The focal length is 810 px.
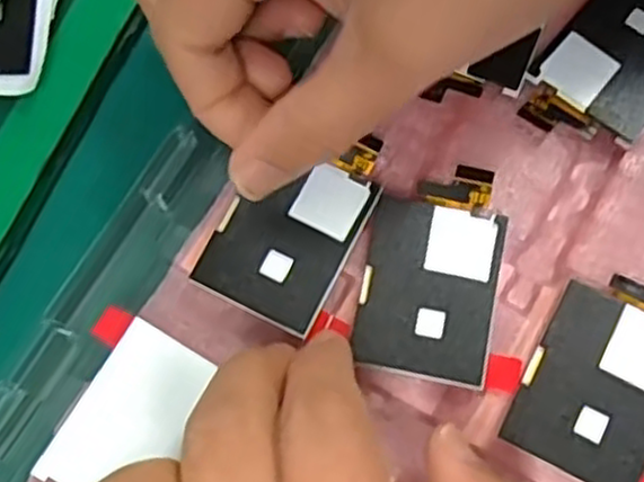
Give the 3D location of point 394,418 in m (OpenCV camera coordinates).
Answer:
(0.019, 0.047, 0.215)

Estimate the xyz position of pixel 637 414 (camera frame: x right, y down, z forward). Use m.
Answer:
(0.079, 0.043, 0.204)

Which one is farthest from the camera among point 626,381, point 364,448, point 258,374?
point 626,381

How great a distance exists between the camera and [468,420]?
0.212m

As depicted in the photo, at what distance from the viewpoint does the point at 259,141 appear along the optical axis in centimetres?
20.5

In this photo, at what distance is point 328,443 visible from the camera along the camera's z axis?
0.161 meters

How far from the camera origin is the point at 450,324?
8.37 inches

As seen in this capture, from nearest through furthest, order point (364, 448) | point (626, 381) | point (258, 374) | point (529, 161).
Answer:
point (364, 448) < point (258, 374) < point (626, 381) < point (529, 161)

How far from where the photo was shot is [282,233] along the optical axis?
0.221 m

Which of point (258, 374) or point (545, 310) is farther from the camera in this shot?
point (545, 310)

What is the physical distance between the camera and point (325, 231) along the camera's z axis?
0.726 feet

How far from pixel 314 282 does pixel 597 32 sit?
109 mm

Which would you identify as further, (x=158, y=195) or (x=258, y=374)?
(x=158, y=195)

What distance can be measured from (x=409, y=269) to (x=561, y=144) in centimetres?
5.8

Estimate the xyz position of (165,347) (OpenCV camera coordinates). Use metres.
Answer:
(-0.041, 0.028, 0.213)

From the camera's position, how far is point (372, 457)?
158 mm

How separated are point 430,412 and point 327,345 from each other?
3.4 centimetres

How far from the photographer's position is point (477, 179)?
225mm

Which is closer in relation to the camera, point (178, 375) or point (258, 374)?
point (258, 374)

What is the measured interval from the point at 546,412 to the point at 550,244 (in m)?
0.047

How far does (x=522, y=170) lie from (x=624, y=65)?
42mm

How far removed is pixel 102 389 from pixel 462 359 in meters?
0.094

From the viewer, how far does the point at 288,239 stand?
22.1 cm
